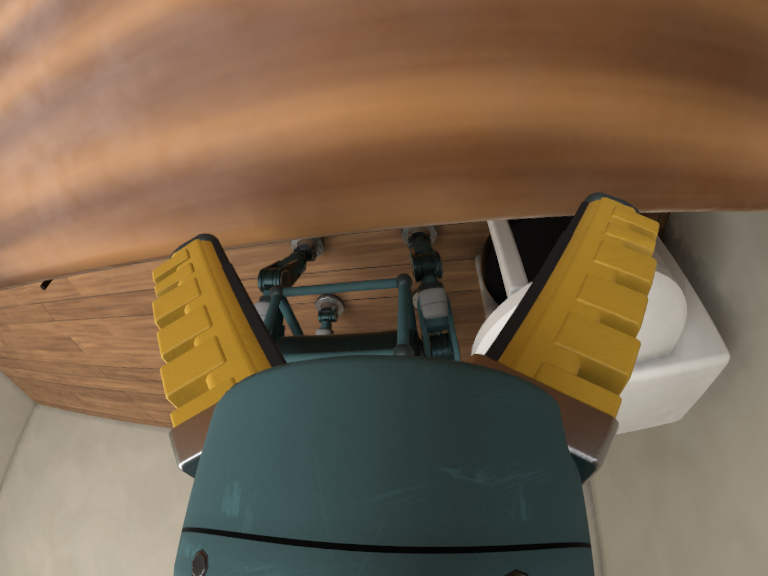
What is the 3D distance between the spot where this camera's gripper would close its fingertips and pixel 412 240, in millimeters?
876

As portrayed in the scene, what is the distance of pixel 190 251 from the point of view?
10.7 centimetres

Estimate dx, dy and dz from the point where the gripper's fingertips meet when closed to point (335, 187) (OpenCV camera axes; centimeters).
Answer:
(-2.1, -2.3, 1.2)

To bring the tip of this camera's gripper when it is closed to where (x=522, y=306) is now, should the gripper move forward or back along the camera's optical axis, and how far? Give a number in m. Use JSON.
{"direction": "back", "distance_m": 0.043}

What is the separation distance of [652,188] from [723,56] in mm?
61

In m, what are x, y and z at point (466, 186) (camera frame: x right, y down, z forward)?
(0.028, -0.035, 0.127)

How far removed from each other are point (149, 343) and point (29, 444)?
2465 mm

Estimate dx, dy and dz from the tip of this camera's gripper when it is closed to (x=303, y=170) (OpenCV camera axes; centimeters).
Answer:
(-3.2, -2.8, 0.8)

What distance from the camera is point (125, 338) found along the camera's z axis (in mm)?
1507

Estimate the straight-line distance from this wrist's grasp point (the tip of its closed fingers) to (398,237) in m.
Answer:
0.950

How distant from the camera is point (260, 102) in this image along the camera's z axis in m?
0.108

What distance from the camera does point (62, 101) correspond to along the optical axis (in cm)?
10.0

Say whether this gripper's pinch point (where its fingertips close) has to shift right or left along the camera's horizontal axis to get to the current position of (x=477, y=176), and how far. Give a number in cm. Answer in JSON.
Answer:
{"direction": "right", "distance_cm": 2.8}

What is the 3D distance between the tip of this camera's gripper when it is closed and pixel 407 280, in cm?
61.3

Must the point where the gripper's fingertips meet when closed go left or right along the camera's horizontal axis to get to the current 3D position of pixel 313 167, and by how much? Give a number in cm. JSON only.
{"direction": "left", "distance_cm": 2.8}

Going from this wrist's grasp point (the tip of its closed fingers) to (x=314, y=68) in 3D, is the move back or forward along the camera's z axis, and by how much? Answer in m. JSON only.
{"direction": "back", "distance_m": 0.017}

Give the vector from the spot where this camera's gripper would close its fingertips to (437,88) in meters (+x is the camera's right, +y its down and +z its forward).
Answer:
(0.012, -0.048, -0.014)

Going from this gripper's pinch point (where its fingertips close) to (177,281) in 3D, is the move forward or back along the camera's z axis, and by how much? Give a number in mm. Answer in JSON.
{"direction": "back", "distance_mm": 21}

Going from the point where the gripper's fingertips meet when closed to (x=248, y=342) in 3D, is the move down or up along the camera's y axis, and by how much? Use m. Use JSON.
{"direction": "down", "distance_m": 0.024}

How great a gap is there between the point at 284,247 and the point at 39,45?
103.2cm
